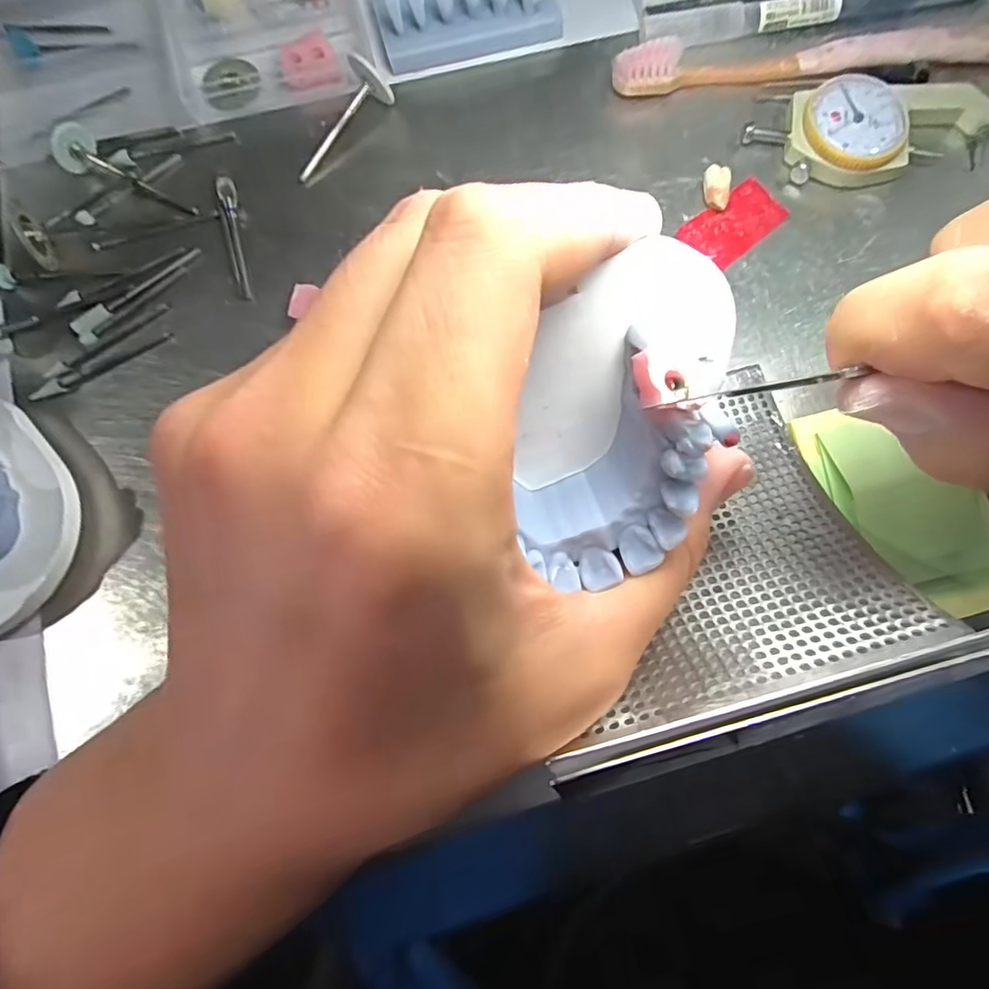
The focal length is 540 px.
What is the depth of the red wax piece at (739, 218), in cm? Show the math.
Edges: (699, 251), (771, 195)
Actual span ≈ 3.4 cm
Span in pixels = √((771 - 699)² + (251 - 195)²) = 91 px
Depth = focal length × actual span / span in pixels = 540 × 3.4 / 91 = 20.2 cm
